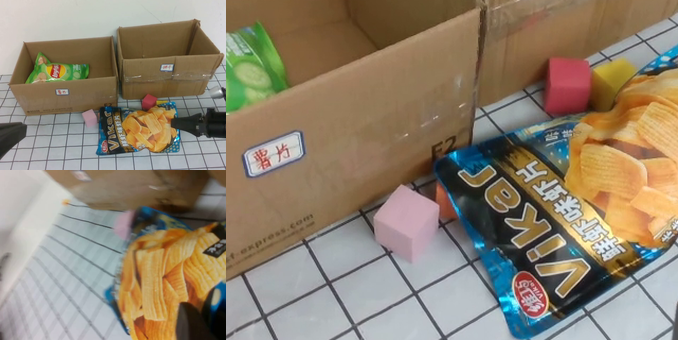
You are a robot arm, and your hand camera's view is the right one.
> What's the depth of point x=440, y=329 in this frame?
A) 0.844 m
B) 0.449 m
B
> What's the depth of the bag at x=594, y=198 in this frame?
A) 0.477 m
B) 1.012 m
A
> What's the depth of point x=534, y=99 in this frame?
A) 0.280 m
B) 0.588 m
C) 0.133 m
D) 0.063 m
B
